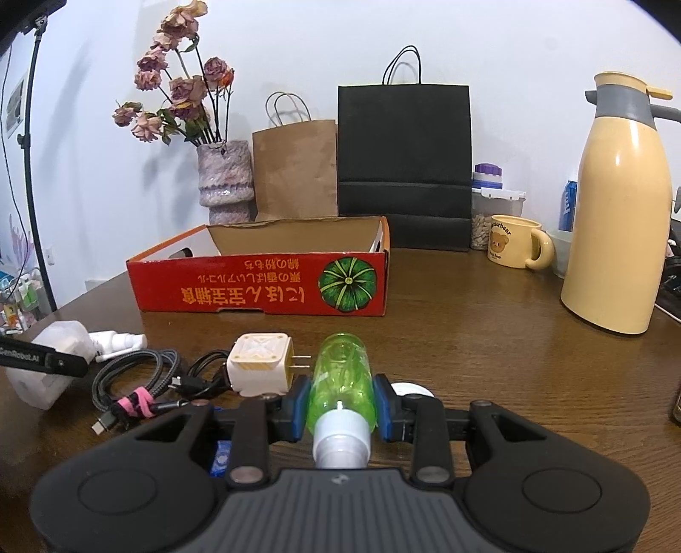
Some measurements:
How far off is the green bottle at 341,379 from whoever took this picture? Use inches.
Roughly 5.1 inches.
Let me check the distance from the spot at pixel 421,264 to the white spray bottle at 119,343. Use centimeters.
It comes to 43.6 centimeters.
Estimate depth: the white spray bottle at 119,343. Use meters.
0.256 meters.
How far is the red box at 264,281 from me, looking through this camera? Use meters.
Somewhere near 0.328 meters.
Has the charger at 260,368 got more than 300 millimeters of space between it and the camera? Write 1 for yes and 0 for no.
0
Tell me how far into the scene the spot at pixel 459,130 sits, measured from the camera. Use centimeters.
I'd estimate 48.2 centimeters.
